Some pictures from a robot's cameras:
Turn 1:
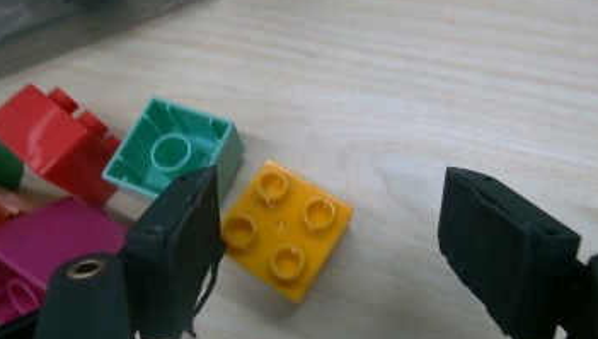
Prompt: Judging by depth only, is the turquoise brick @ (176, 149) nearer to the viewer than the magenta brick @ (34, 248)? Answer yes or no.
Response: No.

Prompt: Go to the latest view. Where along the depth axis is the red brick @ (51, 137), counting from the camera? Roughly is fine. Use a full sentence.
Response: The distance between the lens and the red brick @ (51, 137) is 11 cm.

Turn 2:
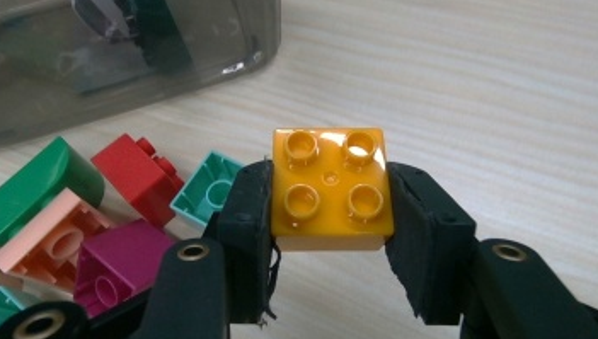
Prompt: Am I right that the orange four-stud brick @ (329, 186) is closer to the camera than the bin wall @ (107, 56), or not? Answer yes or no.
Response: Yes.

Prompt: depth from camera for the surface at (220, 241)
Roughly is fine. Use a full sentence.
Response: The estimated depth of the surface at (220, 241) from the camera is 7 cm.

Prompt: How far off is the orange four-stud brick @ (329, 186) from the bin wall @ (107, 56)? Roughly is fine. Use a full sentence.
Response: The distance of the bin wall @ (107, 56) from the orange four-stud brick @ (329, 186) is about 20 cm.

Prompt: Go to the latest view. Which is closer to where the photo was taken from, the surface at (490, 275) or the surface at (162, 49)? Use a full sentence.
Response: Between the surface at (490, 275) and the surface at (162, 49), the one more in the foreground is the surface at (490, 275).

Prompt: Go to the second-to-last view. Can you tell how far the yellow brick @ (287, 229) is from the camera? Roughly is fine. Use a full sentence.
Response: Measured from the camera, the yellow brick @ (287, 229) is 11 cm away.

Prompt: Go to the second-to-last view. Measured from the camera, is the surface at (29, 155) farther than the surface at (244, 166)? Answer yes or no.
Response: No.

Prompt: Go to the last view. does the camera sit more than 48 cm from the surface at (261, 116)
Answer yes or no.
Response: No.

